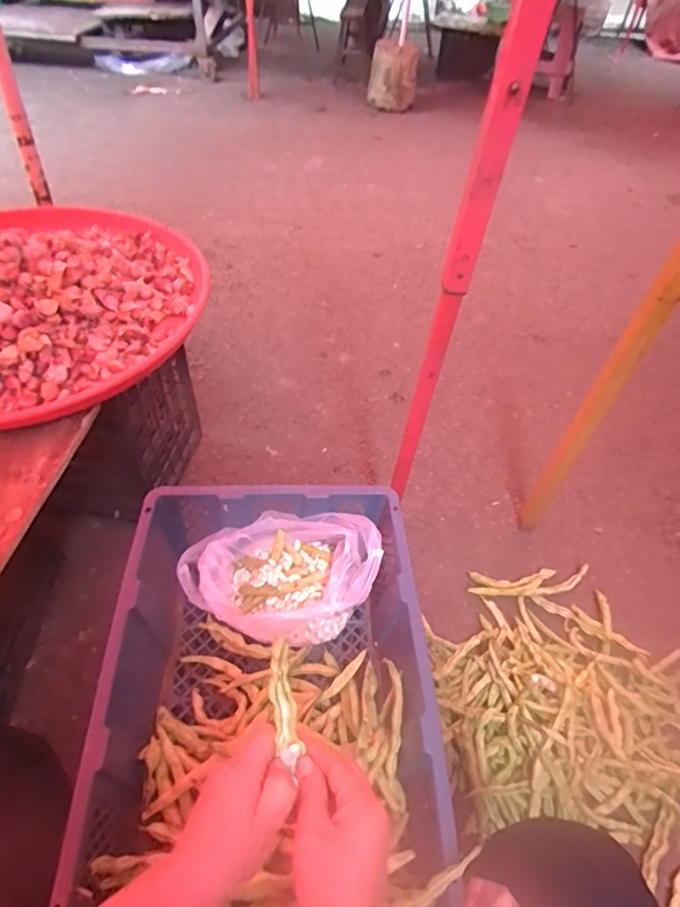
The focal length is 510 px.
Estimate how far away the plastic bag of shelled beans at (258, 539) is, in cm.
72.5
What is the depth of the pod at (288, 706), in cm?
39.7
